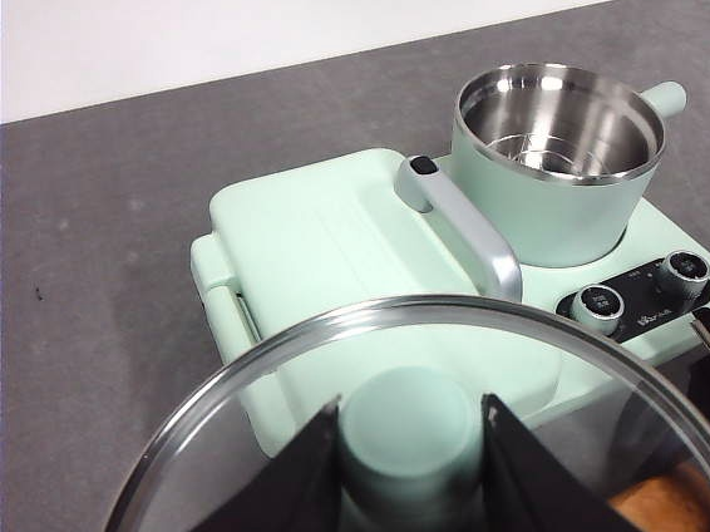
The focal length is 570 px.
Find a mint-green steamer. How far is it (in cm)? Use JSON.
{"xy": [553, 193], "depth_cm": 38.8}
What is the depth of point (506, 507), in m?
0.087
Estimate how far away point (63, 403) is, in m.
0.404
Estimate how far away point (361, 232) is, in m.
0.411
